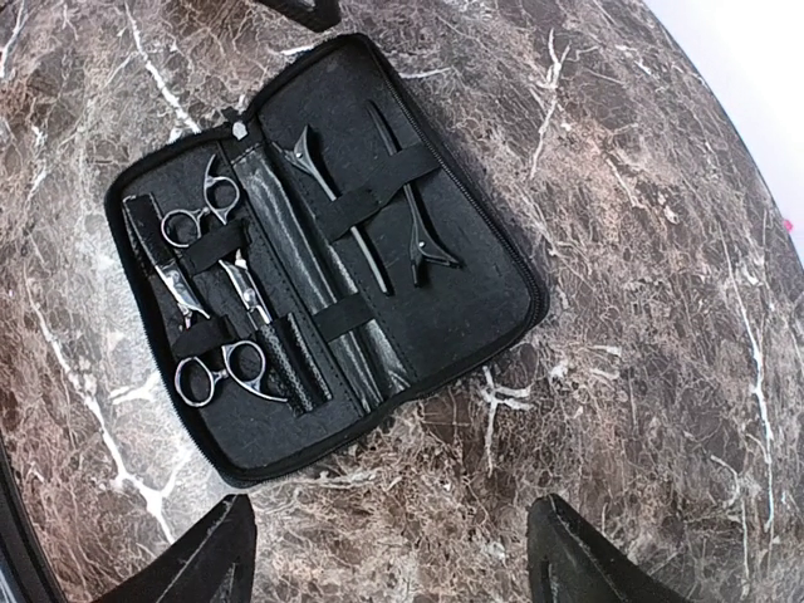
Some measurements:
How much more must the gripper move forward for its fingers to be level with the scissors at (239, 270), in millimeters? About 161 millimeters.
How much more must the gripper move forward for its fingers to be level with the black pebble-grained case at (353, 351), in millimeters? About 142 millimeters.
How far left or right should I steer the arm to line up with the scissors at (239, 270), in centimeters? 8.8 centimeters to the left.
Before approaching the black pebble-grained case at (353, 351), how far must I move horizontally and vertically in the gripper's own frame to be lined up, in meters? 0.022 meters to the left; 0.040 meters down.
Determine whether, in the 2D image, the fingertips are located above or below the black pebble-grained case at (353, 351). Below.
